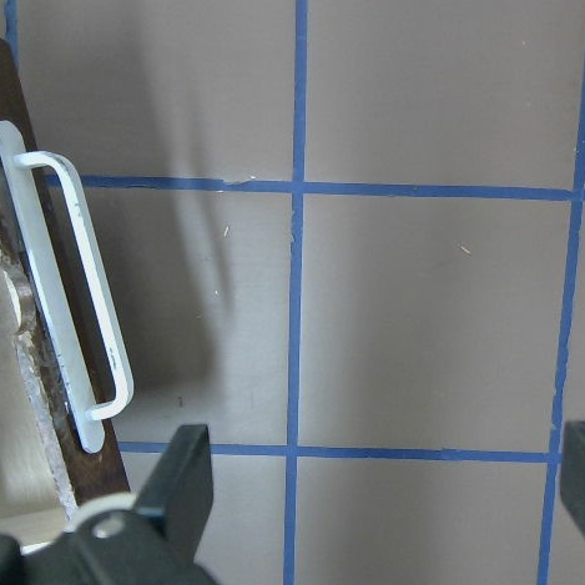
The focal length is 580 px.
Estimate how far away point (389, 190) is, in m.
0.490
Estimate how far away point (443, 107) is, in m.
0.479
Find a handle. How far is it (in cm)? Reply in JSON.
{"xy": [18, 161], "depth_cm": 34.0}
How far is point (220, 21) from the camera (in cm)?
47.0
